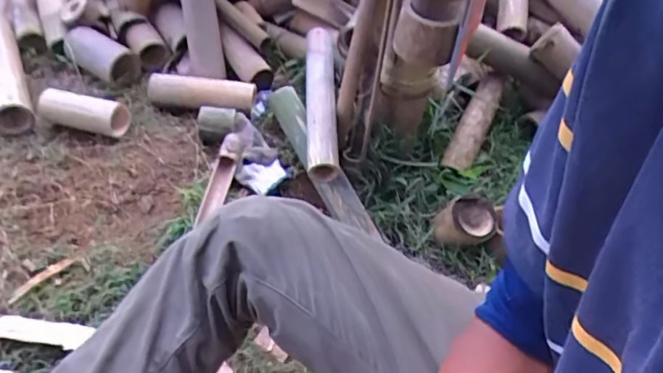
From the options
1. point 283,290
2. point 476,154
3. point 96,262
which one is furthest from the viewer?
point 476,154

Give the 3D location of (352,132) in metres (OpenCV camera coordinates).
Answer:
(0.037, -0.098, 0.950)

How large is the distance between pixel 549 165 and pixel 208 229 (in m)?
0.34

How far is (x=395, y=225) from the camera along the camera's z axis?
89.8 cm

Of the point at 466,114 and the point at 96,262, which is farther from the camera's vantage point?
the point at 466,114

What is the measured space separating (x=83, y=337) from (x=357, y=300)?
0.43 meters

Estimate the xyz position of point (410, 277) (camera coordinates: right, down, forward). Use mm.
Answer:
(82, 94, 543)

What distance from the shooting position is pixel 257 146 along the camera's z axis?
96.9 cm

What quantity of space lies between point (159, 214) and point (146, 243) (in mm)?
56

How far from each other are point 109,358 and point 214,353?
0.10m

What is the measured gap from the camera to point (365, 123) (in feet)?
3.10

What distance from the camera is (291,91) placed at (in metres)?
1.02

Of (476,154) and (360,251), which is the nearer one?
(360,251)

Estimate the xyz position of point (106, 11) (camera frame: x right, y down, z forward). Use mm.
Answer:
(-533, -416, 1245)

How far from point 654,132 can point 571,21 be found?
100.7 cm

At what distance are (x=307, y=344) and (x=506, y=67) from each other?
91.1cm

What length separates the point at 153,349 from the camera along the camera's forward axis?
51.9cm

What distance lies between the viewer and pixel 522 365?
0.38m

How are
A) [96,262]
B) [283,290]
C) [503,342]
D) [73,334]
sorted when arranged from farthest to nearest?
1. [96,262]
2. [73,334]
3. [283,290]
4. [503,342]

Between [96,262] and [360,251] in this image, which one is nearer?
[360,251]

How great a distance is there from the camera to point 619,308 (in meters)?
0.26

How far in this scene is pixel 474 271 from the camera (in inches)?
34.03

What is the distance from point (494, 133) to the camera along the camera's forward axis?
1058 millimetres
